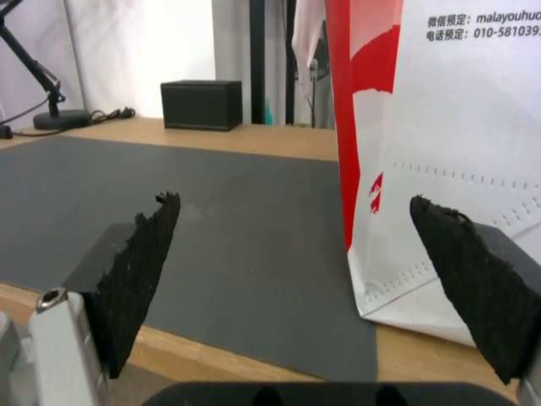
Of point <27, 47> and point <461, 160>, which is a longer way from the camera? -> point <27, 47>
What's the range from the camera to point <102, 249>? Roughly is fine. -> 0.09 metres
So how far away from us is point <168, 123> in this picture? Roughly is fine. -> 0.79 metres
